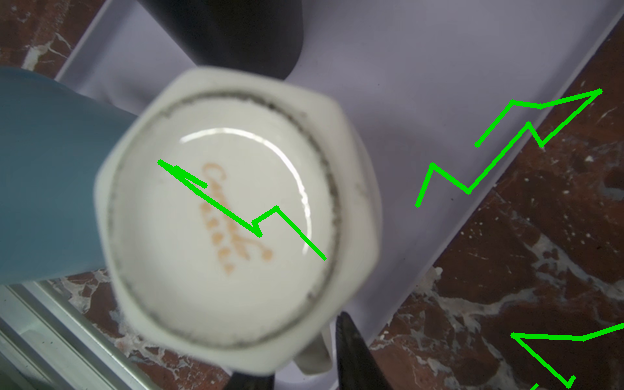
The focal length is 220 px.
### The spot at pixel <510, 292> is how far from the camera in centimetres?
14.7 centimetres

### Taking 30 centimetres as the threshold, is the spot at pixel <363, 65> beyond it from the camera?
no

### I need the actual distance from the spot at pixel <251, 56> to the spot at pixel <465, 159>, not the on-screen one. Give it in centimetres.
14.7 centimetres

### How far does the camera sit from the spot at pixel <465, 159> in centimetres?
14.6 centimetres

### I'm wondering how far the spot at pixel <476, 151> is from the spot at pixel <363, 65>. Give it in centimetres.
9.3 centimetres

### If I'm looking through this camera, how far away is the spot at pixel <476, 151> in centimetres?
14.5 centimetres

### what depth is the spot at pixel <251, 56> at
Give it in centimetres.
11.7 centimetres

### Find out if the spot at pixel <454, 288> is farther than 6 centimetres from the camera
yes

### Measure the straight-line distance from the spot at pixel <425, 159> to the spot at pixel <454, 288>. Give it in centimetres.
8.5 centimetres

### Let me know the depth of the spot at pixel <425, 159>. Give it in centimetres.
14.8 centimetres

